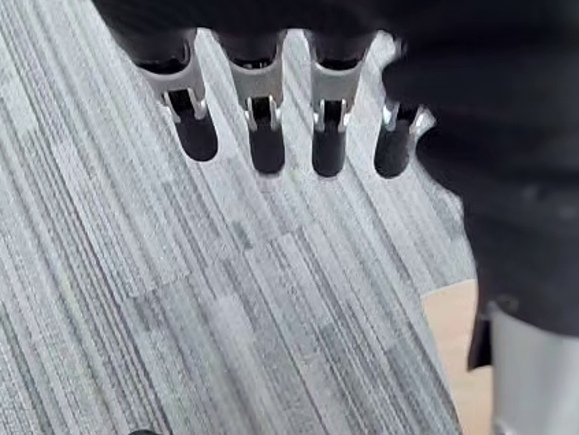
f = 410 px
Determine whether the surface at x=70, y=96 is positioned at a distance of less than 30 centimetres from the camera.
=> no
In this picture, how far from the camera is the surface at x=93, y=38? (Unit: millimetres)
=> 670 millimetres
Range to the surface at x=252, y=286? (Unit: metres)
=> 0.599 metres
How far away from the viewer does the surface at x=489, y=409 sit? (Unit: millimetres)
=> 479 millimetres
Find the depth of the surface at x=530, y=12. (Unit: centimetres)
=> 4.2 centimetres
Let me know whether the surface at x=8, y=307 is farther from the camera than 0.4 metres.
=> yes
